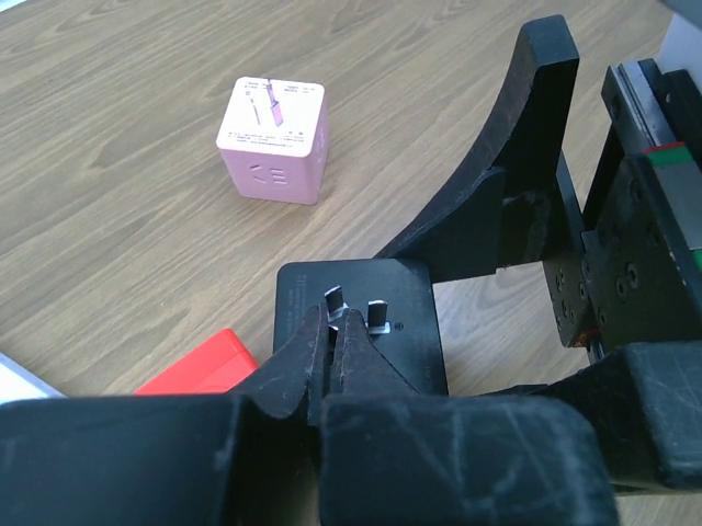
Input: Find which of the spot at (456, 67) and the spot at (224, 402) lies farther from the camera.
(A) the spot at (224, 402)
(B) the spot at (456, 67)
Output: B
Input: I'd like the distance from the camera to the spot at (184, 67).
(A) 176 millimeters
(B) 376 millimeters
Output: B
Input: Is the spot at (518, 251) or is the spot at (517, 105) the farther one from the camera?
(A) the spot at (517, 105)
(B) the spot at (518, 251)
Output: B
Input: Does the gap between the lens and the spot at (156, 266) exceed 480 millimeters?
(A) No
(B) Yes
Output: A
